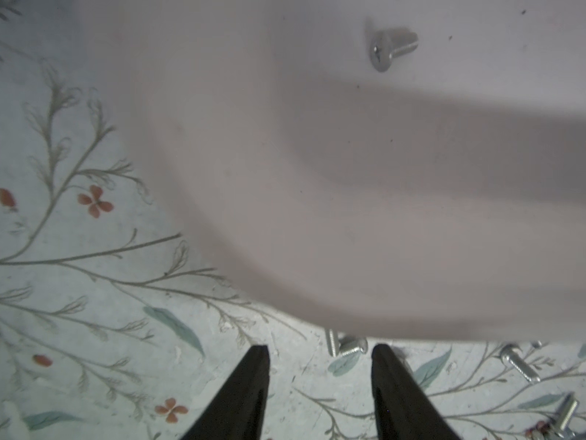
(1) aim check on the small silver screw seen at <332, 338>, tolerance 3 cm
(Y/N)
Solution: Y
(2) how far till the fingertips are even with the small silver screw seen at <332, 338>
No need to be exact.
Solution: about 0.02 m
